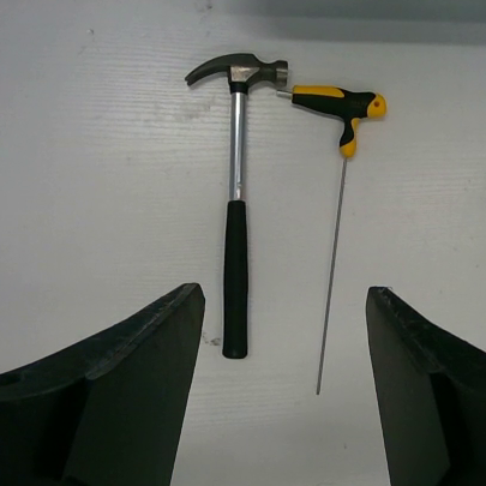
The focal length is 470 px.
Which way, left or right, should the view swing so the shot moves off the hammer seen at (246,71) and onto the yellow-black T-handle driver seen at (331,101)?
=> Right.
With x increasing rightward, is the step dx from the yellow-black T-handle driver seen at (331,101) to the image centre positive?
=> No.
